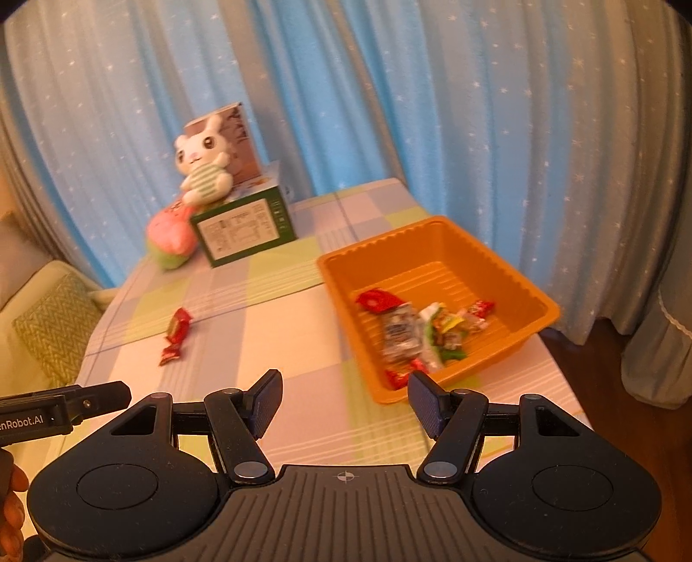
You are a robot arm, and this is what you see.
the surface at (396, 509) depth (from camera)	1.8 in.
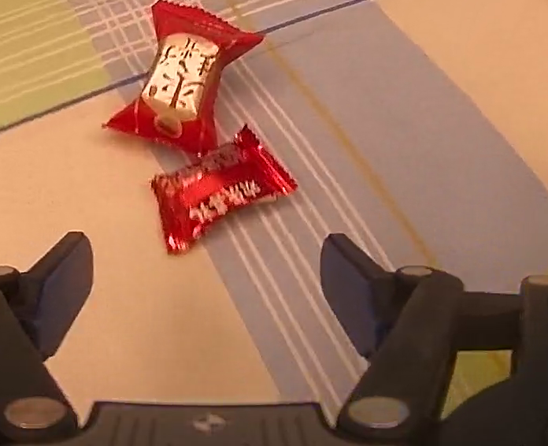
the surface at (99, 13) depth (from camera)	11.2 in.
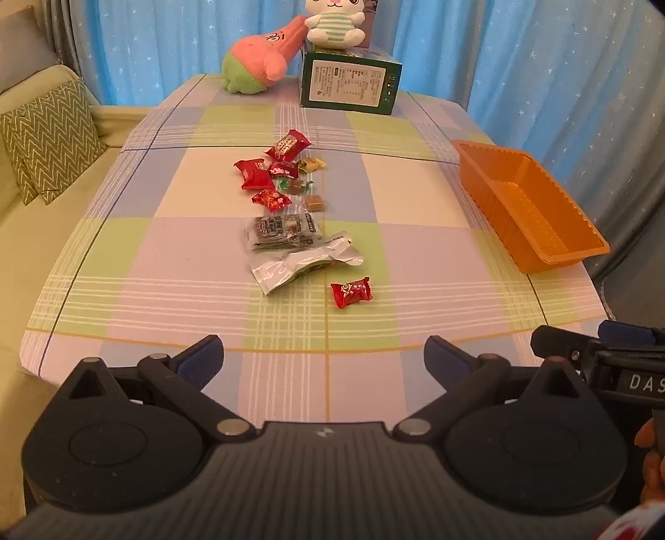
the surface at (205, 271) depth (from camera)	12.6 in.
